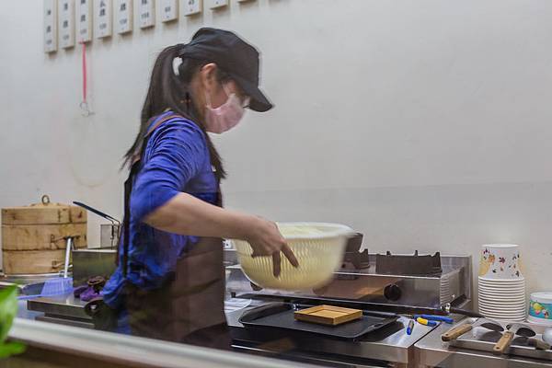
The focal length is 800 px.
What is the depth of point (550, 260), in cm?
204.8
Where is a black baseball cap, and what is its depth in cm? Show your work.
Position in the image: (230, 61)
Endpoints: (198, 30), (272, 105)
Size in the image = √((272 − 198)² + (105 − 30)²) = 105 px
Real size ≈ 27.5 cm
Distance = focal length × real size ÷ size in the image = 800 × 27.5 ÷ 105 = 209.5 cm
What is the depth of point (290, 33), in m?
2.236
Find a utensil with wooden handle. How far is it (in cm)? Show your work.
Position in the image: (470, 327)
Endpoints: (441, 335), (499, 323)
Size in the image = √((499 − 441)² + (335 − 323)²) = 59 px
Real size ≈ 14.5 cm
Distance = focal length × real size ÷ size in the image = 800 × 14.5 ÷ 59 = 196.6 cm
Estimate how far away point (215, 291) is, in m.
1.987
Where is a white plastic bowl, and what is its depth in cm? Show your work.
Position in the image: (307, 252)
Endpoints: (244, 272), (353, 233)
Size in the image = √((353 − 244)² + (272 − 233)²) = 116 px
Real size ≈ 27.8 cm
Distance = focal length × real size ÷ size in the image = 800 × 27.8 ÷ 116 = 191.7 cm
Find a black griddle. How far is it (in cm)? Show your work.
Position in the image: (289, 321)
Endpoints: (241, 317), (394, 321)
Size in the image = √((394 − 241)² + (321 − 317)²) = 153 px
Real size ≈ 39.0 cm
Distance = focal length × real size ÷ size in the image = 800 × 39.0 ÷ 153 = 203.9 cm
